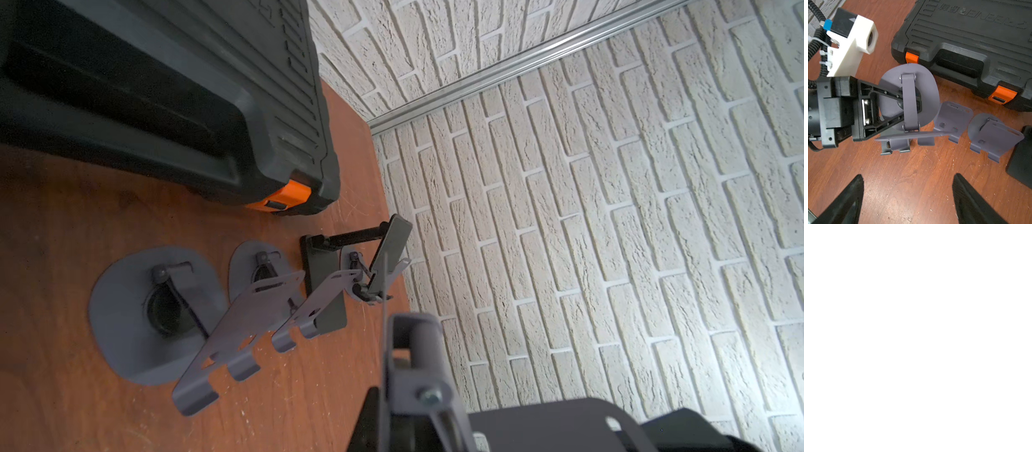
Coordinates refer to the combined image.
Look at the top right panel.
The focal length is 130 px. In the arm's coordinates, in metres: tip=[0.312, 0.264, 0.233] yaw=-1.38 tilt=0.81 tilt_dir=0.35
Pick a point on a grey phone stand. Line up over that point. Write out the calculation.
Grey phone stand: at (922, 87)
Where the gripper would land: (924, 164)
Gap right in the image ≈ 0.010 m
Gap up in the image ≈ 0.098 m
Image right, in the arm's axes = (cos(yaw), sin(yaw)) = (cos(-1.38), sin(-1.38)) = (0.190, -0.982)
Image up, in the arm's axes = (-sin(yaw), cos(yaw)) = (0.982, 0.190)
Move = gap right × image right + gap up × image up = 0.010 × (0.190, -0.982) + 0.098 × (0.982, 0.190) = (0.098, 0.009) m
New position = tip + move = (0.312, 0.264) + (0.098, 0.009) = (0.410, 0.273) m
Distance to move = √(0.098² + 0.009²) = 0.098 m
Lined up to begin with (within 0.02 m)? 0.098 ≥ 0.02, so no
